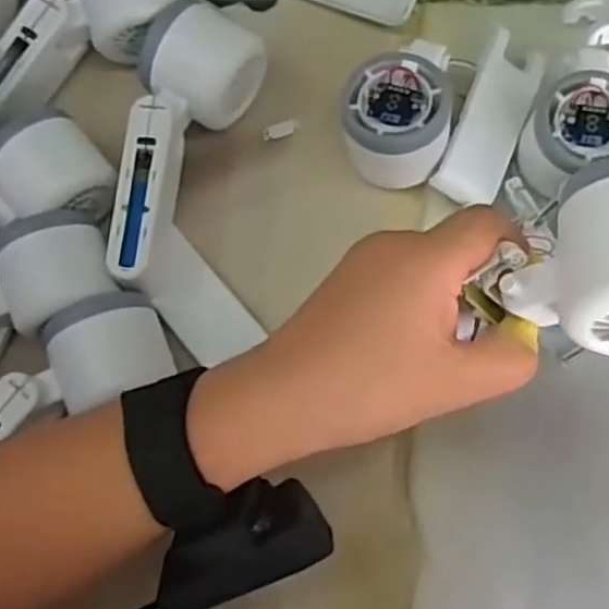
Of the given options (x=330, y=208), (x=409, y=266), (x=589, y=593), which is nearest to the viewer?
(x=409, y=266)

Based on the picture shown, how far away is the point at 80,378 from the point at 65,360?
1.2 centimetres

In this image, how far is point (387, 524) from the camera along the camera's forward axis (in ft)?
1.364

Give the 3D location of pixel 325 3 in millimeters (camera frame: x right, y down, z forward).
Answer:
(13, -183, 470)

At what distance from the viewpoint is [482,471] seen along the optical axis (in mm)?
419

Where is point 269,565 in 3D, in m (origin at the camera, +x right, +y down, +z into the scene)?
(-0.014, 0.104, 0.309)

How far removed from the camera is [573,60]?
0.434m

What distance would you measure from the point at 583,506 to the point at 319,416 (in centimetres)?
20.3

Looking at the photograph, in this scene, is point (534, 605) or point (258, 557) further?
point (534, 605)

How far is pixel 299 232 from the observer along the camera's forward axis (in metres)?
0.455

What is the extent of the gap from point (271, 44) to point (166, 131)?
101 mm

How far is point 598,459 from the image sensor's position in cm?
41.5

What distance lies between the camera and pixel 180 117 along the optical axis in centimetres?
43.1

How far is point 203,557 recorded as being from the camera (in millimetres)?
305

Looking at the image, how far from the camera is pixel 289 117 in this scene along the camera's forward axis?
0.464 metres

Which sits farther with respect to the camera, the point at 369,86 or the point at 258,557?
the point at 369,86

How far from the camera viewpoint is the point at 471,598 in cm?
40.7

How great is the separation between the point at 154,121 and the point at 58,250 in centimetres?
8.8

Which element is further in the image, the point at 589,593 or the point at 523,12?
the point at 523,12

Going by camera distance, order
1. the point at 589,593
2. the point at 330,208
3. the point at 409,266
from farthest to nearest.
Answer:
the point at 330,208
the point at 589,593
the point at 409,266

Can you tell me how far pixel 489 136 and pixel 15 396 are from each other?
0.939 ft

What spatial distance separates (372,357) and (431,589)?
0.611 ft

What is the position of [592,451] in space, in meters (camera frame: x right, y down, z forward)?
(0.155, 0.079, 0.416)
